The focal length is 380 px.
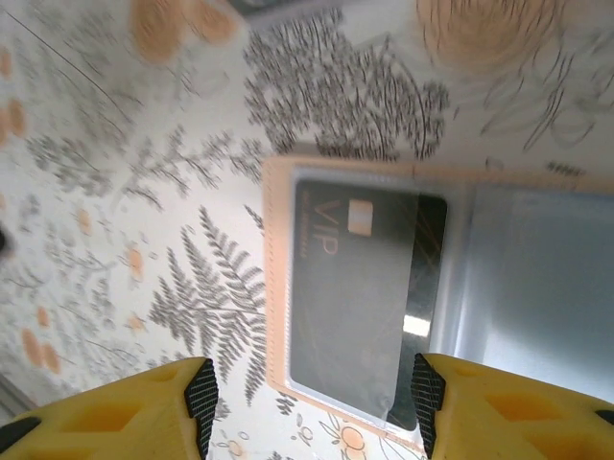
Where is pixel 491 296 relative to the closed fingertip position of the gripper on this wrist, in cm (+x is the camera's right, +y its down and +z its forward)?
(5.2, -1.6, 1.5)

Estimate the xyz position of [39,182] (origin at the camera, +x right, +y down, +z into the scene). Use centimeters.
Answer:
(-20.0, -3.5, 27.4)

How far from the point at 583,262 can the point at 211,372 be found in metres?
0.10

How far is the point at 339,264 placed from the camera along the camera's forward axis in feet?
0.44

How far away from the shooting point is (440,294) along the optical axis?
11.6 centimetres

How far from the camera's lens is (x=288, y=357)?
0.524 feet

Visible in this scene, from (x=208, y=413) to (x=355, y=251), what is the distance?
68mm

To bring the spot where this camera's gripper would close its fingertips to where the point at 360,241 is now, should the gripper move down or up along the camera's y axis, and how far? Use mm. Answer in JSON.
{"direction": "up", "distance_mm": 32}

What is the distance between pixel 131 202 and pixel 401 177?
0.16 metres

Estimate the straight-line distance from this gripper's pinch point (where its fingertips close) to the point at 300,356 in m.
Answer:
0.06

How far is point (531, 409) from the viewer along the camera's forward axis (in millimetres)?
69

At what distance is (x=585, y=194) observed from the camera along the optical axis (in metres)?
0.10

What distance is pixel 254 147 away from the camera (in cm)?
15.6

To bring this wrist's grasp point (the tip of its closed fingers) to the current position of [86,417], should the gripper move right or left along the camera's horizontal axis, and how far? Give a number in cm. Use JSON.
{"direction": "left", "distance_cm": 4.1}

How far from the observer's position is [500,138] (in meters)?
0.11

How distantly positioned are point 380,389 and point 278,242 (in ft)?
0.22

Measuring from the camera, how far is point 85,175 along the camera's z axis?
236mm

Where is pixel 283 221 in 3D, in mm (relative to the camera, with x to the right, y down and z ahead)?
(-10, -3, 146)

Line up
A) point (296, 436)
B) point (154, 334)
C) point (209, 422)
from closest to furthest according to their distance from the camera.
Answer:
1. point (209, 422)
2. point (296, 436)
3. point (154, 334)

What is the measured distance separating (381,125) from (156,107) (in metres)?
0.12

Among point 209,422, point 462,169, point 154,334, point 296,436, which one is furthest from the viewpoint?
point 154,334

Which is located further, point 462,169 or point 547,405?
point 462,169

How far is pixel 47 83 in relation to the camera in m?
0.24

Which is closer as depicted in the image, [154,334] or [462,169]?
[462,169]

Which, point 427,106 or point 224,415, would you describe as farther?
point 224,415

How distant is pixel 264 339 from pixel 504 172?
0.12 meters

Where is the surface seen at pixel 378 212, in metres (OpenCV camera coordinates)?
(0.022, -0.006, 0.122)
